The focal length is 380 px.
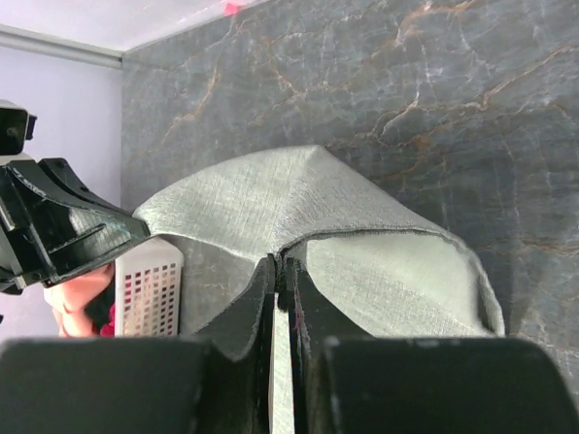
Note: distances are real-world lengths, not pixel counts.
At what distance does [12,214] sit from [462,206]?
32.3cm

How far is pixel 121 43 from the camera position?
2.123 feet

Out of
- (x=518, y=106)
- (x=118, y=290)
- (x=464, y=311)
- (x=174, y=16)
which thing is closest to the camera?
(x=518, y=106)

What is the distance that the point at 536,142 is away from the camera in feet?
0.71

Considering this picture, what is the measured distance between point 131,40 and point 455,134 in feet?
1.89

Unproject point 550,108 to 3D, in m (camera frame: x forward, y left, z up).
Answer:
(0.212, -0.147, 0.061)

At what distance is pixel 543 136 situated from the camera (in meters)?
0.21

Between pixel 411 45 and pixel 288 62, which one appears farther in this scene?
pixel 288 62

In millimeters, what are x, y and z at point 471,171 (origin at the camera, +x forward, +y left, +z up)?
(246, -118, 30)

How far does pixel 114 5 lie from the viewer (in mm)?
488

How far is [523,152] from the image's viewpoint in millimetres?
223

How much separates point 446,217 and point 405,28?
0.462ft

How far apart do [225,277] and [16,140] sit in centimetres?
25.7

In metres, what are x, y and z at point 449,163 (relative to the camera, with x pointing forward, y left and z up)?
(0.256, -0.108, 0.036)

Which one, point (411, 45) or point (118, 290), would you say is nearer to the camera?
point (411, 45)

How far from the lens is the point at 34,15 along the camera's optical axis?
1.829 ft

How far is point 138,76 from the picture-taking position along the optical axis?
64.6cm

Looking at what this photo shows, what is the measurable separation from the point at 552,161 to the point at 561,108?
0.03 m

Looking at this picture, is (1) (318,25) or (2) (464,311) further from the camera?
(1) (318,25)

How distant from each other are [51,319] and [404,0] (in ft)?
2.75

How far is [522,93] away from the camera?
22.2 cm

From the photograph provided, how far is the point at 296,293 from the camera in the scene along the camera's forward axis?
10.6 cm

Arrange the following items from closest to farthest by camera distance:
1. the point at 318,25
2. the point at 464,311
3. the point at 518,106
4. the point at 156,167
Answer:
the point at 518,106, the point at 464,311, the point at 318,25, the point at 156,167
